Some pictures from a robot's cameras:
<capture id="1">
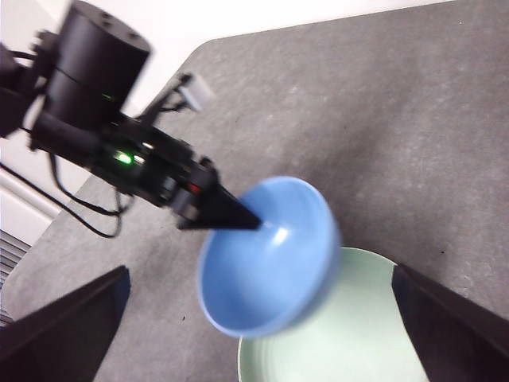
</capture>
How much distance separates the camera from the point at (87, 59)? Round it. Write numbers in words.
twenty-five centimetres
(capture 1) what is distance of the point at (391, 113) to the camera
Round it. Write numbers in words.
fifty-one centimetres
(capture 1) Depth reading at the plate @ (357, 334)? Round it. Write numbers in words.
thirty-five centimetres
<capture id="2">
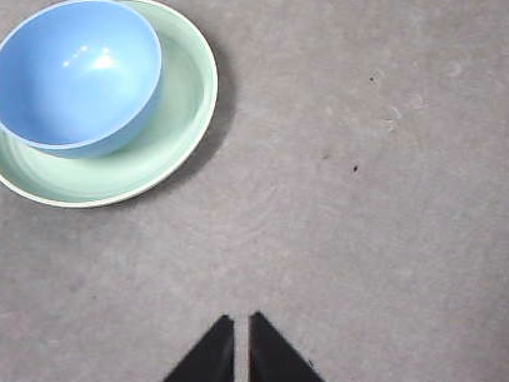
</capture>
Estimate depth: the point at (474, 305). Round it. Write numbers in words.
thirty-eight centimetres
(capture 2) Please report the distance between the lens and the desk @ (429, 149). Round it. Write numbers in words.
forty-three centimetres
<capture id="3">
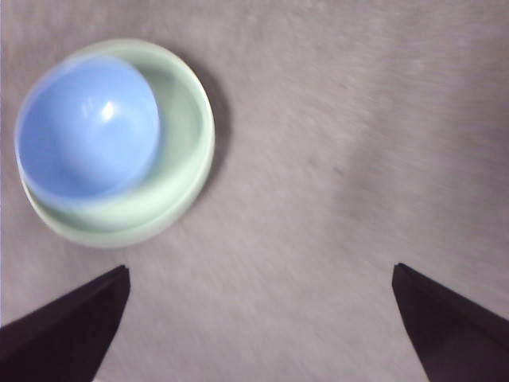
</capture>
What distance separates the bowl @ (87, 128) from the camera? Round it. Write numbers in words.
thirty-five centimetres
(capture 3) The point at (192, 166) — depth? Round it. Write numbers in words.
thirty-five centimetres
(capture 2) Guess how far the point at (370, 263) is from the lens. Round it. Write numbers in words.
forty centimetres
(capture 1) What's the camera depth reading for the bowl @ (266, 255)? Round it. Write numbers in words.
thirty-five centimetres
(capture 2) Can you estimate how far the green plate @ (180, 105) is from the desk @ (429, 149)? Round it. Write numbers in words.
twenty centimetres
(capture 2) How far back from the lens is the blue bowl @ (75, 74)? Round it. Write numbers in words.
forty-seven centimetres
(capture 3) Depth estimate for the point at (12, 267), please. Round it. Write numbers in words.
thirty-seven centimetres
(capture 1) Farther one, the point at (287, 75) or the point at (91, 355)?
the point at (287, 75)
